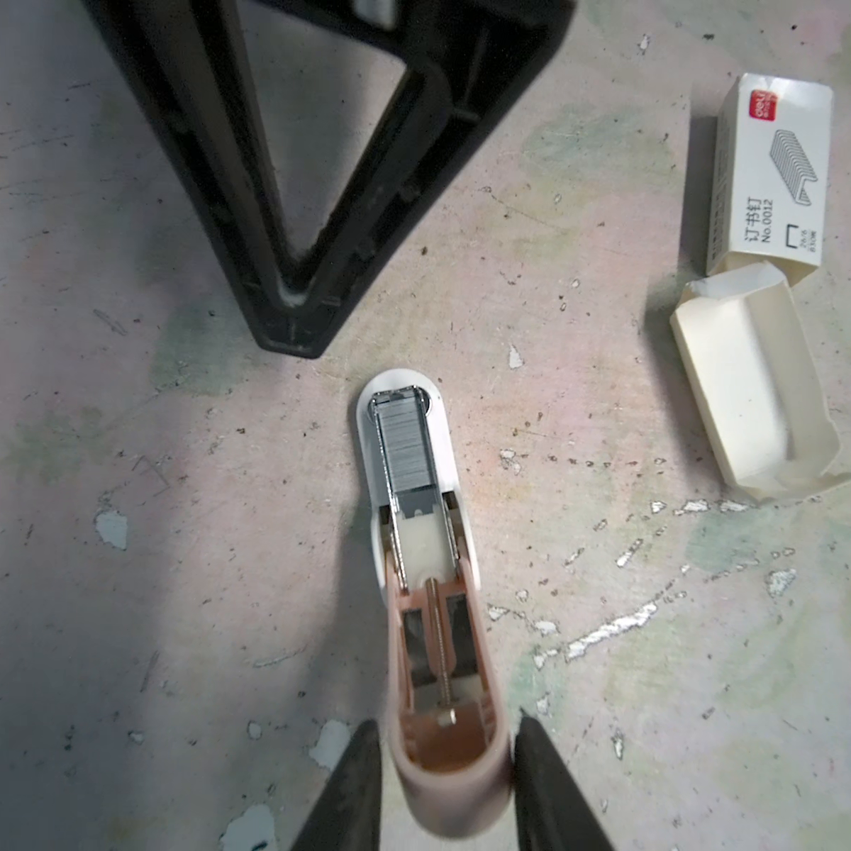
Which side should I shove the carton at (770,162) from, right or left, so it slides out of the frame across the closer side edge? Answer: left
If this photo were printed on thin paper, held up to a light and viewed from the back, on which side would the carton at (770,162) be: right or left? Answer: left
